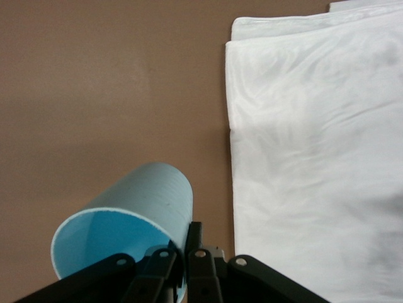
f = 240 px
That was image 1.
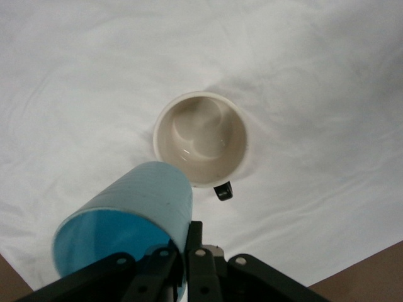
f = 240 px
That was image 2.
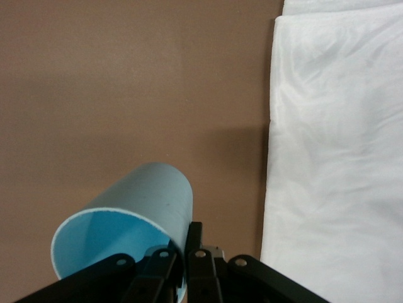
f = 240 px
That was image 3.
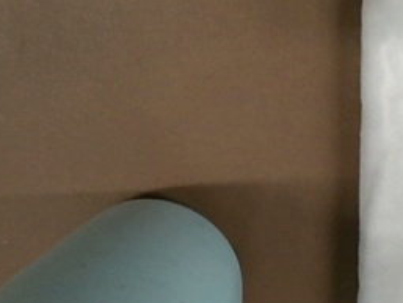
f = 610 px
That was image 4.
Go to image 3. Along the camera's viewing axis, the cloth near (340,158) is 0.312 m out.
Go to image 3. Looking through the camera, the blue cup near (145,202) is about 0.133 m away.
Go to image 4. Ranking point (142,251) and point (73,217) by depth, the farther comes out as point (73,217).
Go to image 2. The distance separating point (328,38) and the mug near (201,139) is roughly 0.195 m.
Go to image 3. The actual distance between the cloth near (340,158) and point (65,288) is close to 0.320 m.
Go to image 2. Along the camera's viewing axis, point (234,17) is 0.283 m out.
